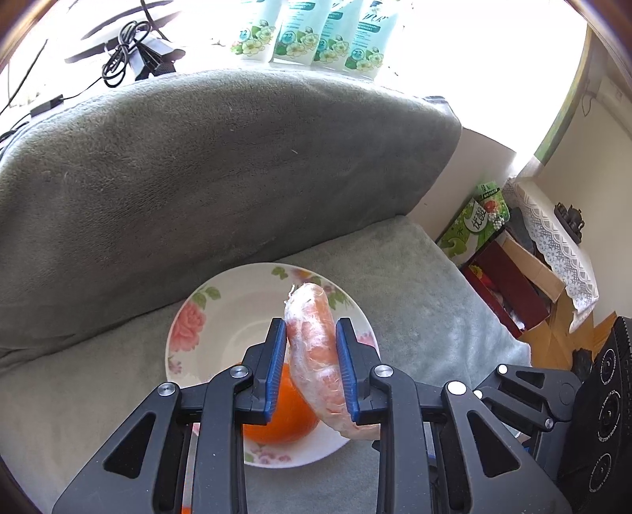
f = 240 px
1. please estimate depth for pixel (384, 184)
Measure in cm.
26.8 cm
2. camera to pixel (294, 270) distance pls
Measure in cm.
23.0 cm
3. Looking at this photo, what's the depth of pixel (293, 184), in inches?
7.7 in
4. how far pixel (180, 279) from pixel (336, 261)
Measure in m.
0.176 m
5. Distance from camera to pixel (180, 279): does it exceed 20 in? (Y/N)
N
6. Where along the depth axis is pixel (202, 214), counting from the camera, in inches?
6.4 in
